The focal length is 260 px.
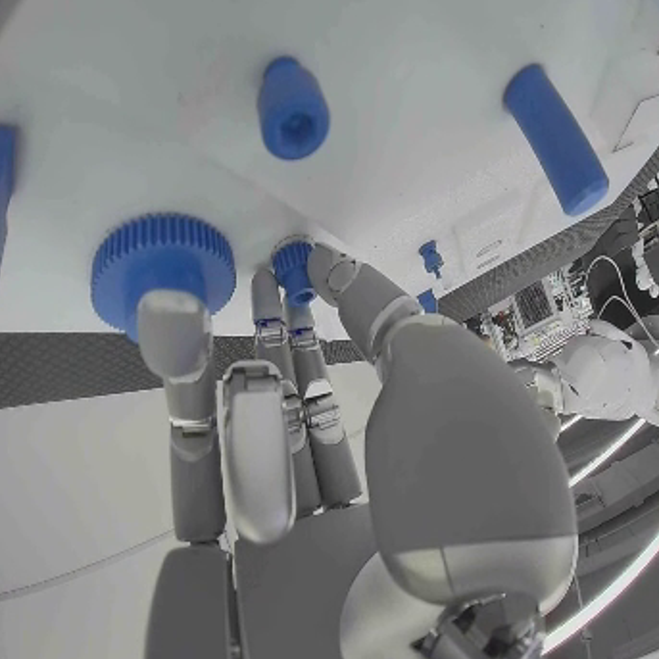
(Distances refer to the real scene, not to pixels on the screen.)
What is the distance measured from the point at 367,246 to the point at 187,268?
0.315 ft

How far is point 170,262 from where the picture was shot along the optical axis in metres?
0.086

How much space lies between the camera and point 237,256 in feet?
0.386

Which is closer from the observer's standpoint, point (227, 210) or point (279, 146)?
point (279, 146)

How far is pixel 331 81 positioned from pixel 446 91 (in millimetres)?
36

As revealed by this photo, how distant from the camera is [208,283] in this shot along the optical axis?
0.106m

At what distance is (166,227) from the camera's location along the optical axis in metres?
0.081

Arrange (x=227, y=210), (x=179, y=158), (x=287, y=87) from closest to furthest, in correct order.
(x=287, y=87) < (x=179, y=158) < (x=227, y=210)

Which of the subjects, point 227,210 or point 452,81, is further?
point 227,210

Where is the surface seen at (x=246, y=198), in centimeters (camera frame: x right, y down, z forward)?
(-3.1, -3.8, 9.1)

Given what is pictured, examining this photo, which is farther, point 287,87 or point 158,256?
point 158,256

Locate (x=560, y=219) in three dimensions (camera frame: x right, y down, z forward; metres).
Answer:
(0.232, -0.098, 0.193)

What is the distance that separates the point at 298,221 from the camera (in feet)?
0.373

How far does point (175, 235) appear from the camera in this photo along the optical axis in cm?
8.3

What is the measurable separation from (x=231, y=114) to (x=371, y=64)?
0.036m

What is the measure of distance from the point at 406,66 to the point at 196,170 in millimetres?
64

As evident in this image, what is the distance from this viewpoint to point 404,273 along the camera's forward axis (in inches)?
8.14

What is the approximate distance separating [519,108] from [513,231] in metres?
0.175

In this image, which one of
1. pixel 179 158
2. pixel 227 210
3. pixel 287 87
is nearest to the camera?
pixel 287 87

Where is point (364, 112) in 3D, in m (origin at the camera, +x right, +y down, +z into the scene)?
(0.008, -0.051, 0.067)

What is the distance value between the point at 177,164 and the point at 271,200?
0.125 feet

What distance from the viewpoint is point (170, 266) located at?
86 mm

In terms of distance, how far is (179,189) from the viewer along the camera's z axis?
0.075 metres
